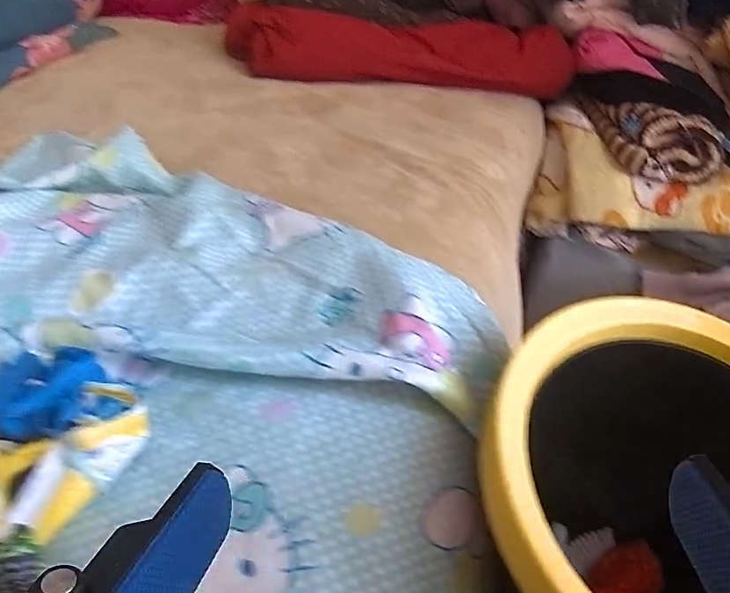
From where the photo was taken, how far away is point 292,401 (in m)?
0.271

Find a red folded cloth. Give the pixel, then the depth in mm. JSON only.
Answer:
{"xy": [401, 44], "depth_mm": 726}

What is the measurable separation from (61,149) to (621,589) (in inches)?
25.73

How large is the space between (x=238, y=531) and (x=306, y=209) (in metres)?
0.283

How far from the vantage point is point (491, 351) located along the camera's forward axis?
0.324 m

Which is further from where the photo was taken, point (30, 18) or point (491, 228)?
point (30, 18)

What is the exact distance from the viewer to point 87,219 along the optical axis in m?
0.374

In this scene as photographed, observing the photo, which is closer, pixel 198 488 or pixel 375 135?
pixel 198 488

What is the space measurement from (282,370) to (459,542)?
4.75 inches

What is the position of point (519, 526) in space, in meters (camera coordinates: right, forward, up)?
(0.060, 0.196, -0.092)

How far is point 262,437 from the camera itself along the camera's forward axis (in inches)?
9.95

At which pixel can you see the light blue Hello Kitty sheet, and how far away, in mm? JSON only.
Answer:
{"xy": [286, 467], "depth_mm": 241}

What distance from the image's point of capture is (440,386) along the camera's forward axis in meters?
0.266

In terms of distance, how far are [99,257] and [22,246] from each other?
0.235 feet

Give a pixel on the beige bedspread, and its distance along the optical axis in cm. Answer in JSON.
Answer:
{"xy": [313, 132], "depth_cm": 57.8}

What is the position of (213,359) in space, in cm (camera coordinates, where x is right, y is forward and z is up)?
(-7.7, 26.7, -3.1)

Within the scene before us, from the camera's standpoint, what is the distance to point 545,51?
760 mm

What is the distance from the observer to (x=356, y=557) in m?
0.211

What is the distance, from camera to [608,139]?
76.6cm

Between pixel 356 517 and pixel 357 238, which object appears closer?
pixel 356 517
